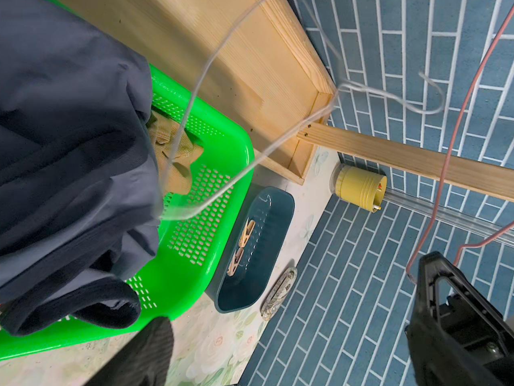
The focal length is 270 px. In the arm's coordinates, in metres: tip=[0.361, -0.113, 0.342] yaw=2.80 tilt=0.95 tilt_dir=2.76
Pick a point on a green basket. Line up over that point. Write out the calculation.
Green basket: at (188, 239)
Spot straight below the gripper: (66, 159)
Gap right in the picture ≈ 0.116 m
Gap up in the picture ≈ -0.199 m
Picture right, in the arm's axes = (cos(yaw), sin(yaw)) = (cos(2.80), sin(2.80)) = (-0.942, 0.335)
Picture up, in the arm's axes = (-sin(yaw), cos(yaw)) = (-0.335, -0.942)
Move = gap right * picture right + gap up * picture up = 0.116 * (-0.942, 0.335) + (-0.199) * (-0.335, -0.942) = (-0.043, 0.226) m
Goal = tip + move = (0.361, -0.113) + (-0.043, 0.226) = (0.318, 0.113) m
Distance to move = sqrt((-0.043)^2 + 0.226^2) = 0.230 m
Lined up before moving (within 0.02 m)? 0.230 >= 0.02, so no
